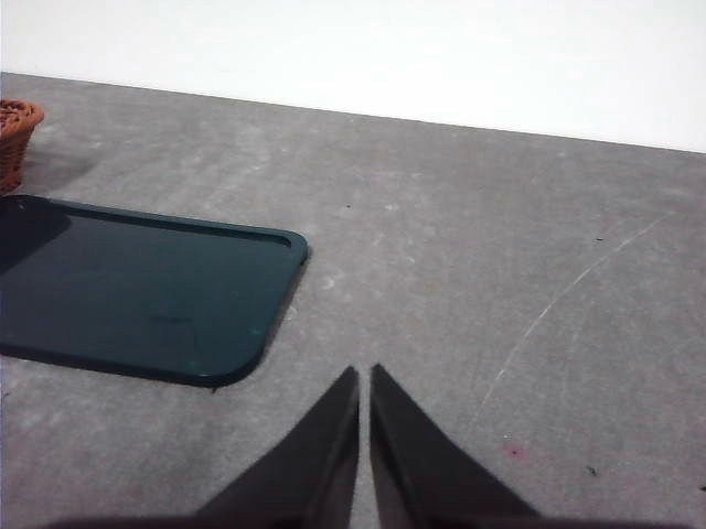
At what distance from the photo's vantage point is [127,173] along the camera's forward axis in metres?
0.48

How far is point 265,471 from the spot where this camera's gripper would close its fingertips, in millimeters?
49

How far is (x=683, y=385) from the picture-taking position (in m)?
0.29

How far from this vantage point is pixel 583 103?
64.5 centimetres

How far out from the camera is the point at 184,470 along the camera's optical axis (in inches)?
8.91

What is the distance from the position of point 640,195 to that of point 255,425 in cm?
46.9

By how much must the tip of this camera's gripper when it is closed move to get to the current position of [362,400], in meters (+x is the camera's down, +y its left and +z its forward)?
(0.044, 0.001, 0.143)

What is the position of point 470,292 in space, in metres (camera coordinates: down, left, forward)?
(0.021, -0.078, 0.359)

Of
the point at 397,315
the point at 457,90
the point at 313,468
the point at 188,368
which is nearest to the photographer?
the point at 313,468

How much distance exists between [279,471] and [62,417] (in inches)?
8.67

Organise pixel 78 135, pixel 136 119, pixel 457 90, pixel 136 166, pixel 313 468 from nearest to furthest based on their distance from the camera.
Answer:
pixel 313 468, pixel 136 166, pixel 78 135, pixel 136 119, pixel 457 90

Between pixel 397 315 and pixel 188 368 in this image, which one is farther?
pixel 397 315

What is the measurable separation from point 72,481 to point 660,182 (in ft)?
1.98

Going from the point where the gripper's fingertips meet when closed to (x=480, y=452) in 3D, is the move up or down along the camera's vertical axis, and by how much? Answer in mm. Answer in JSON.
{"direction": "down", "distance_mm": 64}

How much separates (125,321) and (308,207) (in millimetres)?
198

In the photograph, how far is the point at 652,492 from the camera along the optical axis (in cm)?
23.3

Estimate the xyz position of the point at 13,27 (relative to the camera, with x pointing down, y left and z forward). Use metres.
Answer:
(-0.338, 0.497, 0.705)

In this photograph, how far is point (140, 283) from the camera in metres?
0.33

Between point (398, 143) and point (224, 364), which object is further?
point (398, 143)

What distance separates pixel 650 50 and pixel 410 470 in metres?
0.69

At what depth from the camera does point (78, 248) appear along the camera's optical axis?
0.36 metres

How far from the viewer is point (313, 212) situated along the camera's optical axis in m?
0.44

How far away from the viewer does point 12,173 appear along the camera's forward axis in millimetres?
431

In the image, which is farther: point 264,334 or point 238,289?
point 238,289

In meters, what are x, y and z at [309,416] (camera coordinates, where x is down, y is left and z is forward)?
(0.029, 0.010, 0.096)

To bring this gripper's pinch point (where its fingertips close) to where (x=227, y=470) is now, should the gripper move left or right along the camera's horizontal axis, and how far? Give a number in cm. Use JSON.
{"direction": "left", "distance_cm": 6.2}

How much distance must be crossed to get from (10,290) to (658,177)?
629 mm
